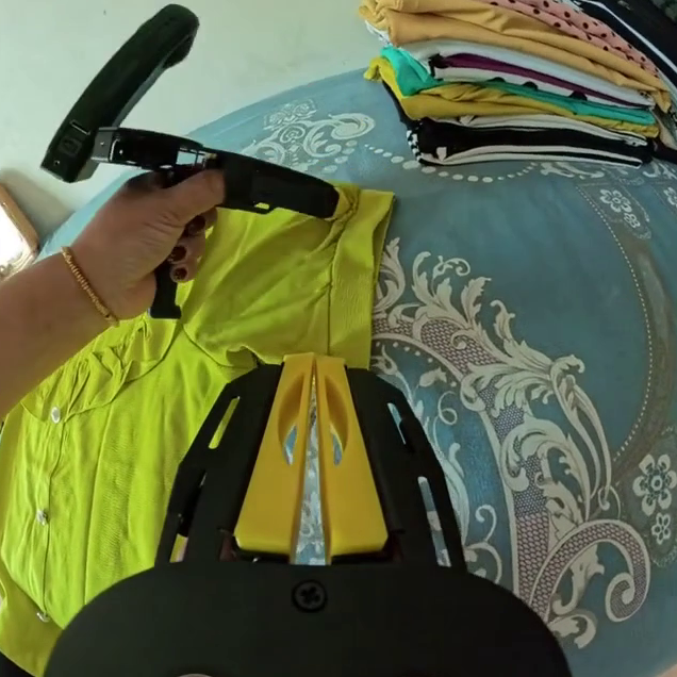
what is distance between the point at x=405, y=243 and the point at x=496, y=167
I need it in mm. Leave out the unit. 172
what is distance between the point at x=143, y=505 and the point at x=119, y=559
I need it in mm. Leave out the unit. 69
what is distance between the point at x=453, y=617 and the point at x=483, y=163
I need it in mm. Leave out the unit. 411
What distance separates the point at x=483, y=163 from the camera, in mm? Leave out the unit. 311
